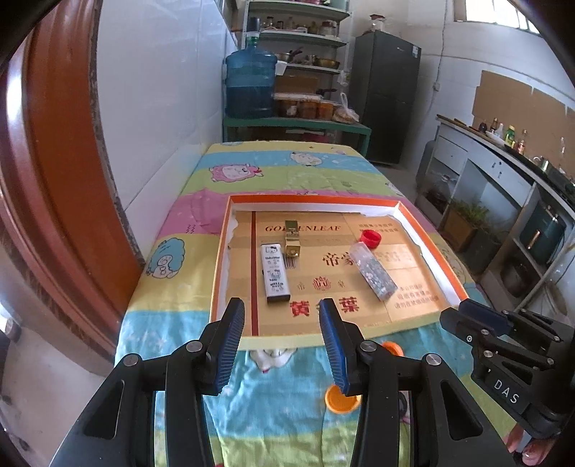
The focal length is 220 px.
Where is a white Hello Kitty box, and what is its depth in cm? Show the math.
Location: (275, 272)
Edge pixels: (263, 274), (285, 271)
Size in the image = √((285 - 263)² + (274 - 271)²) = 22 px
Physical size ≈ 2.5 cm
Distance = focal length · physical size / size in the image = 220 · 2.5 / 22 = 25.0 cm
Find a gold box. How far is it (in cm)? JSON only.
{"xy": [292, 239], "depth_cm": 27.6}
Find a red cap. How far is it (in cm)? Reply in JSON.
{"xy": [370, 239], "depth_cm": 31.2}
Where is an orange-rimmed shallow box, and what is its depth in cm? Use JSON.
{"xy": [427, 237], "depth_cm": 28.9}
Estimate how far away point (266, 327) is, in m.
0.21
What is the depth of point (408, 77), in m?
1.46
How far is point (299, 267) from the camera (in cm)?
26.7
